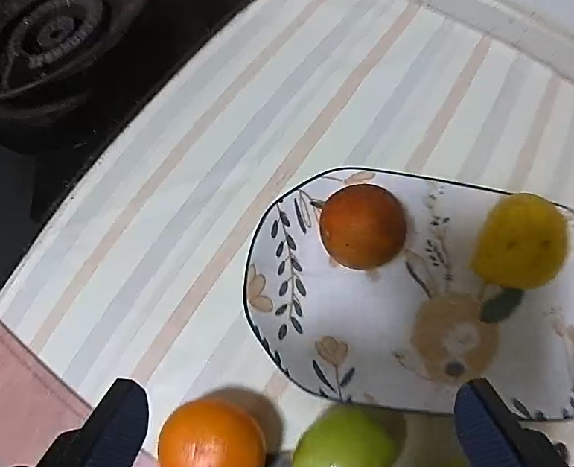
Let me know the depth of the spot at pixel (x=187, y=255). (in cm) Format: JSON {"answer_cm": 32.7}
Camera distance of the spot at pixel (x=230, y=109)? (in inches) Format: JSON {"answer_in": 14.9}
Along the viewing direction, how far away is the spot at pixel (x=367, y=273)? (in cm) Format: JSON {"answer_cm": 30.7}
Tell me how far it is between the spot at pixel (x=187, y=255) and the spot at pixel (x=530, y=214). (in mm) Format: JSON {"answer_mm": 235}
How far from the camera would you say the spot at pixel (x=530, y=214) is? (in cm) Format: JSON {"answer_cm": 25.3}
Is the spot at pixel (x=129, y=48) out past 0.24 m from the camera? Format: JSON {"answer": true}
